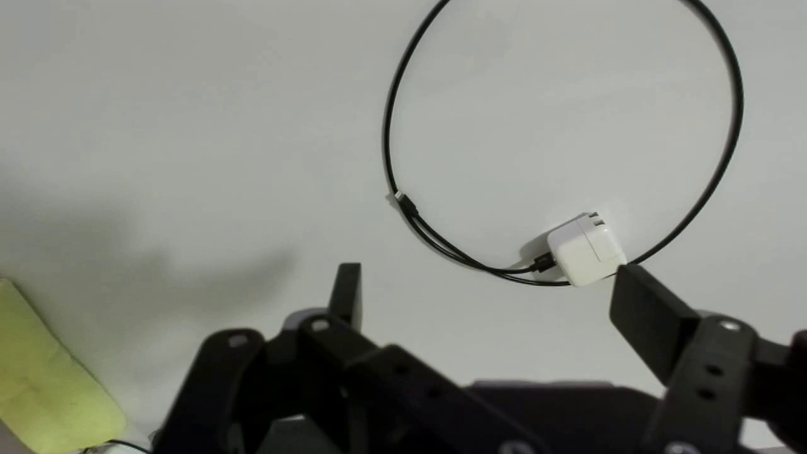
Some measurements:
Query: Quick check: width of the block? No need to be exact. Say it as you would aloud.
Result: Forty-seven millimetres
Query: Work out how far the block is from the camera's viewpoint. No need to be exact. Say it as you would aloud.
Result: Three hundred fifty-five millimetres
